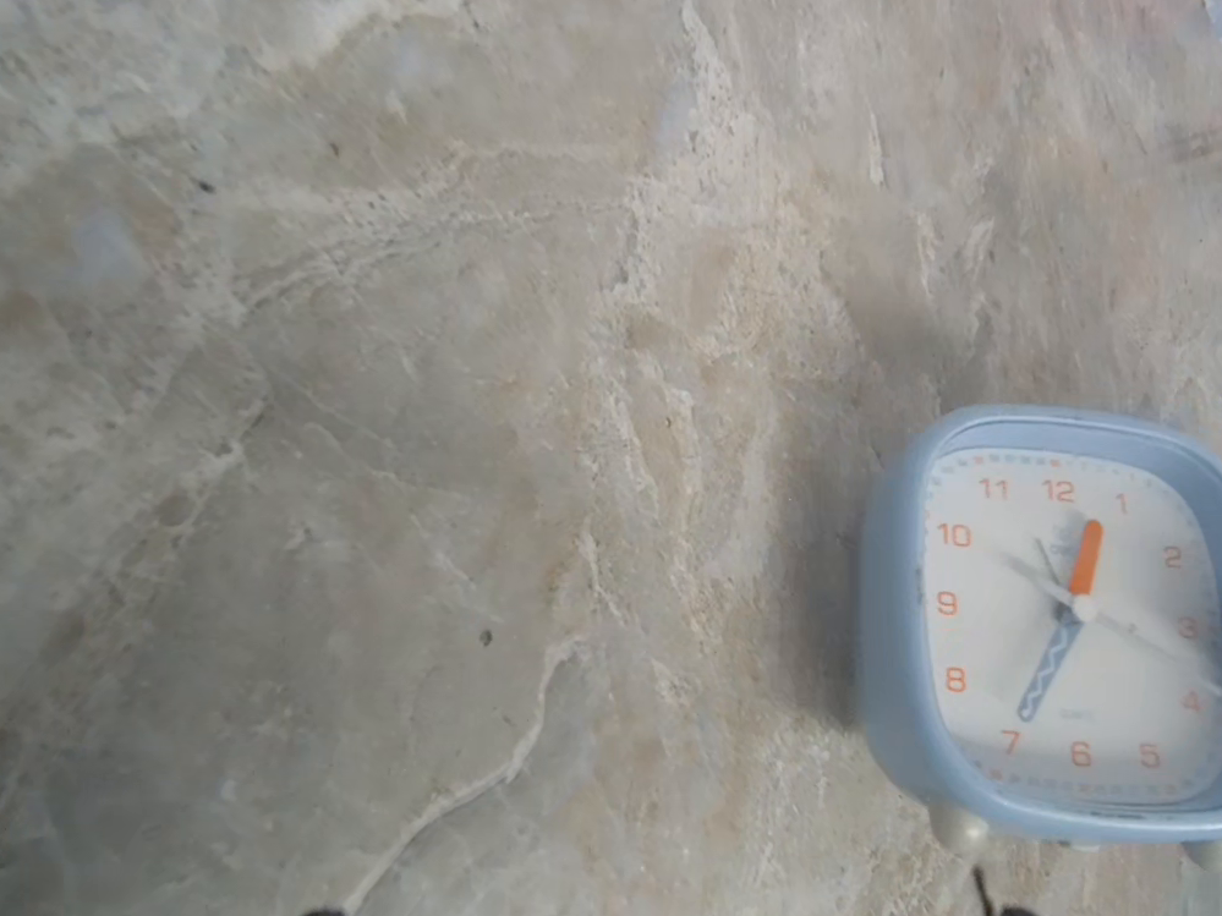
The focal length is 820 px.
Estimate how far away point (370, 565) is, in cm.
13.2
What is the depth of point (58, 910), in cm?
10.1
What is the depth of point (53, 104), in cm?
10.7
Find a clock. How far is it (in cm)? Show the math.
Position in the image: (1069, 714)
Opposite edges: (1066, 410), (1079, 843)
Span in the image = sqrt((1079 - 1066)^2 + (843 - 410)^2) = 433 px
True span ≈ 9.7 cm
Depth = focal length * true span / span in the image = 820 * 9.7 / 433 = 18.4 cm
